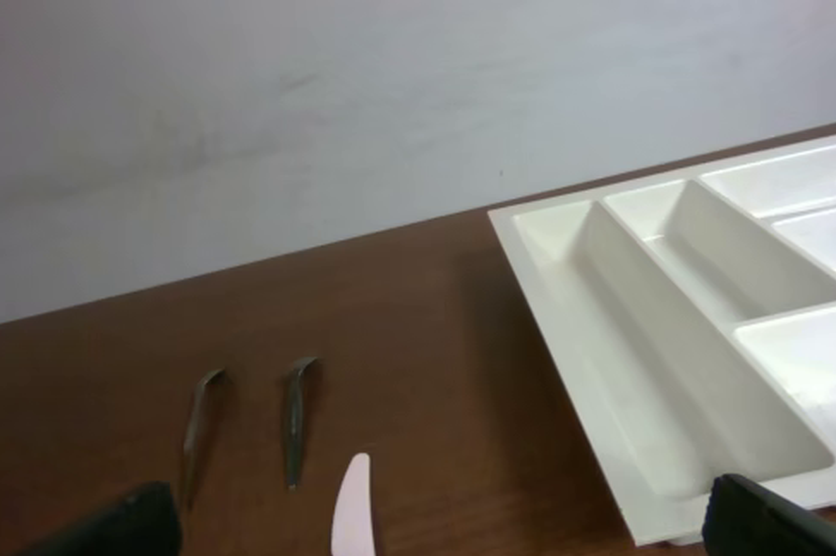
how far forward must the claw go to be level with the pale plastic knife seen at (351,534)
Around 13.9cm
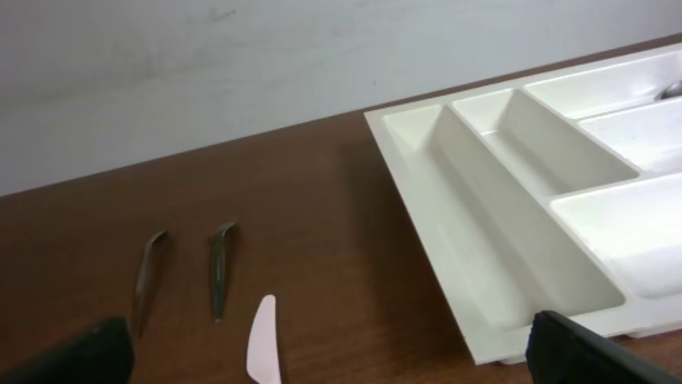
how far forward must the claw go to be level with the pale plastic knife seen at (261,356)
Around 13.9cm
